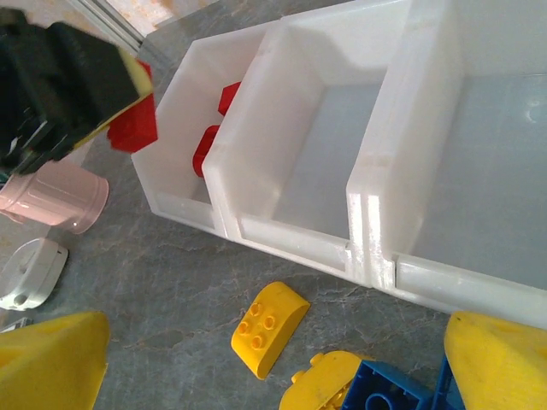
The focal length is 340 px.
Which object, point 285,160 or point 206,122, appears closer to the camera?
point 285,160

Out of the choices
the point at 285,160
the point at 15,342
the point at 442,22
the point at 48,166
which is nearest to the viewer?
the point at 15,342

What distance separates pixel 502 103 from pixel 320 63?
142 millimetres

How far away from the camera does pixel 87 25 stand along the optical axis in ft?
2.16

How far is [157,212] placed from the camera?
1.107 feet

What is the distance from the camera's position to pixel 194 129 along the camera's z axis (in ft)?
1.17

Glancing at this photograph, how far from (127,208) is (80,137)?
10.41 inches

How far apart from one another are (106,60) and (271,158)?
13.5 centimetres

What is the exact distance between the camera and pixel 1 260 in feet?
1.79

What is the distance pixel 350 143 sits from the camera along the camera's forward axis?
27.8cm

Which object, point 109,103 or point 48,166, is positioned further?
point 48,166

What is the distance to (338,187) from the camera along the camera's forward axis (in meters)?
0.27

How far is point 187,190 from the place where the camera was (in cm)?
36.2

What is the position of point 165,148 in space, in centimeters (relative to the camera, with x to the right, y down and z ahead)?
(-11.2, -5.4, 33.4)

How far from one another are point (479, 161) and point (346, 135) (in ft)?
0.34

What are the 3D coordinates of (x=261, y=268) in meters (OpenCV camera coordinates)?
(-0.013, 0.056, 0.280)

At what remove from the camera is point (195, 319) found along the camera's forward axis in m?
0.30
